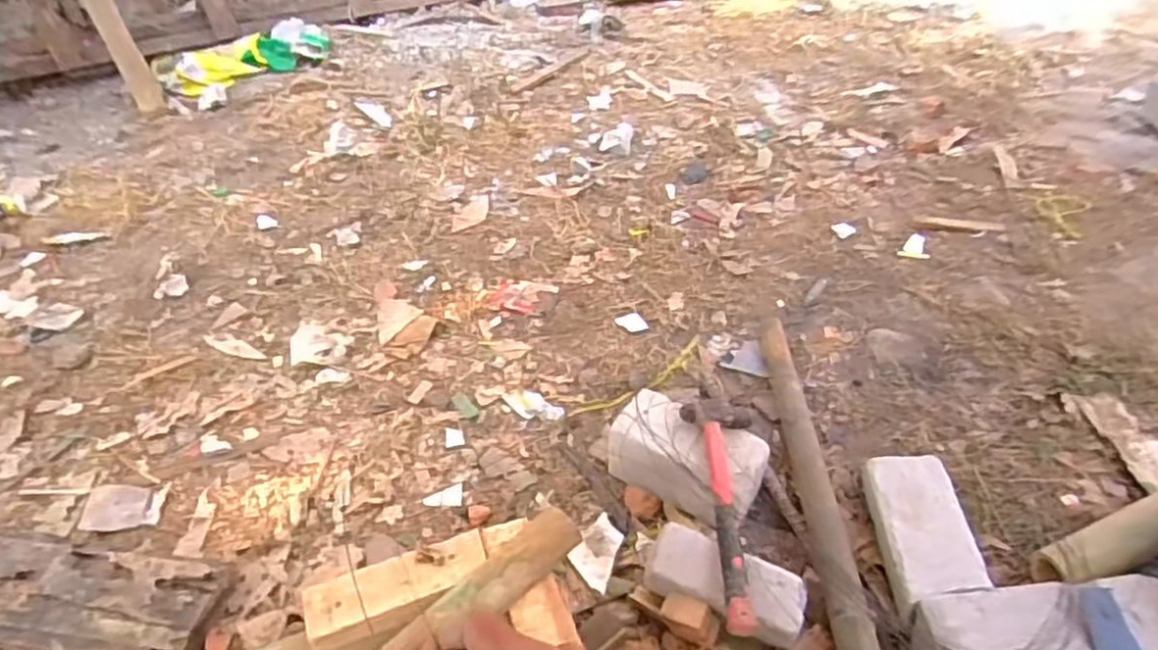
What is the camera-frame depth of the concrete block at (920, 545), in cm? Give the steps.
Opposite edges: (893, 455), (942, 594)
True size across the line of sight ~ 18.6 cm
Apparent size = sqrt((942 - 893)**2 + (594 - 455)**2) = 147 px
Focal length ~ 690 px
Depth = focal length * true size / apparent size = 690 * 18.6 / 147 = 87.3 cm
